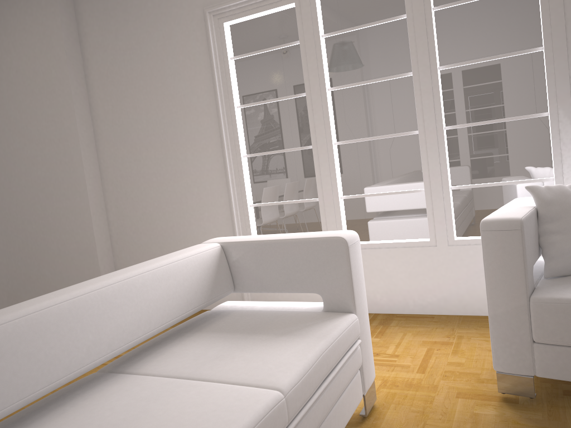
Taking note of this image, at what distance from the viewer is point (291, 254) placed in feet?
7.47

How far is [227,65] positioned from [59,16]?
5.68 ft

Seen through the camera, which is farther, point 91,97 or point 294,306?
point 91,97

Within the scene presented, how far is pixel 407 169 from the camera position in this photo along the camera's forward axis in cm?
352

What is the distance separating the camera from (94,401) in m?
1.56

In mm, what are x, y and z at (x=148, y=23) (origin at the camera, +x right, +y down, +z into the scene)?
(-1183, -1556, 4273)

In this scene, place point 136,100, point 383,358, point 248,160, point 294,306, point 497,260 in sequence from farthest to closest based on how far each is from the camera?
point 136,100 → point 248,160 → point 383,358 → point 294,306 → point 497,260

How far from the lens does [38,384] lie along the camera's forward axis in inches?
57.2

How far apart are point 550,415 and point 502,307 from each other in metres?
0.47

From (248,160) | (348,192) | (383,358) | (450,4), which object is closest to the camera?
(383,358)

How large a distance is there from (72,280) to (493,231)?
404cm

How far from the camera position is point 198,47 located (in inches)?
161

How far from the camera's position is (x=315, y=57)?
366cm

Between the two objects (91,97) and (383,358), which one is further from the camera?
(91,97)

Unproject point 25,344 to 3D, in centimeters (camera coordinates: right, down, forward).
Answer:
(-76, 41, 145)

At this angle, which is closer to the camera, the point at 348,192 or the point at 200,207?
the point at 348,192

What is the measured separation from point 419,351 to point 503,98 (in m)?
1.69

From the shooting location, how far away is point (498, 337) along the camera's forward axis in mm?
2238

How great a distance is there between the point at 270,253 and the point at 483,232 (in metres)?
0.97

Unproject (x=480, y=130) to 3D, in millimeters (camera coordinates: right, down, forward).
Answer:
(1293, -488, 3280)

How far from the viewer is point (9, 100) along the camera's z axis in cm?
490

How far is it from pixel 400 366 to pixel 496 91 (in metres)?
1.85

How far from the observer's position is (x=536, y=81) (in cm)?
310
